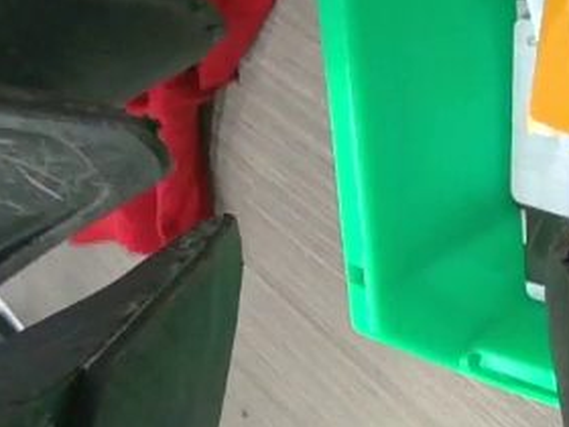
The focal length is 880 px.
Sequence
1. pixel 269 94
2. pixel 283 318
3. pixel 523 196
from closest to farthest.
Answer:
pixel 523 196 < pixel 269 94 < pixel 283 318

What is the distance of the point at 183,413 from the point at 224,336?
24mm

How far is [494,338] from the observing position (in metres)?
0.250

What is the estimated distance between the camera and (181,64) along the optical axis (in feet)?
0.701

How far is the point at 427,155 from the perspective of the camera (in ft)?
0.746

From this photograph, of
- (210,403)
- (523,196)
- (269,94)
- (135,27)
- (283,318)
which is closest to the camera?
(210,403)

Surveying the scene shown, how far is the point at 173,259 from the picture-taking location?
0.412ft

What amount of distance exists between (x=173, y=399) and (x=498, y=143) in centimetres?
15.7

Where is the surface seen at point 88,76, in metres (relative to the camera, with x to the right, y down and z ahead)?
(-0.046, -0.033, 0.217)

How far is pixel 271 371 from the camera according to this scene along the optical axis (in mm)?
428

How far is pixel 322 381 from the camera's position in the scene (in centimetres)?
39.8

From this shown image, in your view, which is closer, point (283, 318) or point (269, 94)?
point (269, 94)

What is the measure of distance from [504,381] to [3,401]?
187mm

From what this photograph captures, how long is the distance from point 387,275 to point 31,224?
0.307 feet

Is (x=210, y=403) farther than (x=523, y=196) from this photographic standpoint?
No

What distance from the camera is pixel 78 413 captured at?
81 mm

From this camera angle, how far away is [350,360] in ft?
1.239

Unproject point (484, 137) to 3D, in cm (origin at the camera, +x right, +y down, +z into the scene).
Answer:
(5.6, -2.1, 23.9)

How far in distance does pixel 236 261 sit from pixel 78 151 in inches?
1.51

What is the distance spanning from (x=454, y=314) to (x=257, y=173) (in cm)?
15.4

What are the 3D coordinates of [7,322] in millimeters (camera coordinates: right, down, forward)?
(-197, 77, 678)

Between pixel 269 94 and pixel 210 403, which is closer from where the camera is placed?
pixel 210 403

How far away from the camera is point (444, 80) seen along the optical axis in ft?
0.735
